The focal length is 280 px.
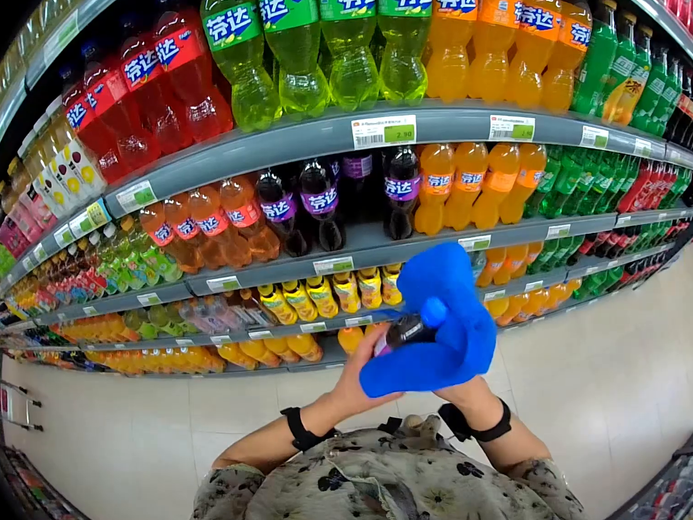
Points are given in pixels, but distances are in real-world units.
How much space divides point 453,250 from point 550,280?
0.875 meters

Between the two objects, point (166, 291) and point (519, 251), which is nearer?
point (166, 291)

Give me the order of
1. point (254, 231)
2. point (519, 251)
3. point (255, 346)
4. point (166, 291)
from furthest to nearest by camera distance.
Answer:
point (255, 346), point (519, 251), point (166, 291), point (254, 231)

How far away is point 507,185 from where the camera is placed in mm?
440

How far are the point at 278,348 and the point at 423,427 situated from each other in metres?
0.732

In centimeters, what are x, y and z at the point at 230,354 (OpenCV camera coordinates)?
(-48.5, 38.0, 103.9)

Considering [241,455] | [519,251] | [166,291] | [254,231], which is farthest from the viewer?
[519,251]

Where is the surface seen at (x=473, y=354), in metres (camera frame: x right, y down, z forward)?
(0.116, 0.088, 0.230)

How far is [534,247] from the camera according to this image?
0.687m

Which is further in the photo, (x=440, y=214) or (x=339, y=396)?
(x=440, y=214)

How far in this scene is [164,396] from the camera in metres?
1.221

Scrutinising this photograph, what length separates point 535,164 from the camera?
16.26 inches

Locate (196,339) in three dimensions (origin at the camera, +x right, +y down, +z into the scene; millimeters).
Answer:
(-559, 282, 897)

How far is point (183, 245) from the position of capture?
541 millimetres

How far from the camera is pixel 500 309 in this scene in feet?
3.242

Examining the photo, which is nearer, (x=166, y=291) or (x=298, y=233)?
(x=298, y=233)

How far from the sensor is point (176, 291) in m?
0.593

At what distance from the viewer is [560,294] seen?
0.943m

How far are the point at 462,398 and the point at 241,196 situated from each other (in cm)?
44.0

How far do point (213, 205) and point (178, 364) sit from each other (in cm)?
99.4

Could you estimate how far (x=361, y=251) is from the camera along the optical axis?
1.856ft

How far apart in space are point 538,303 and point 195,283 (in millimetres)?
1243

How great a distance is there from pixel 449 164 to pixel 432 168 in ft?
0.095
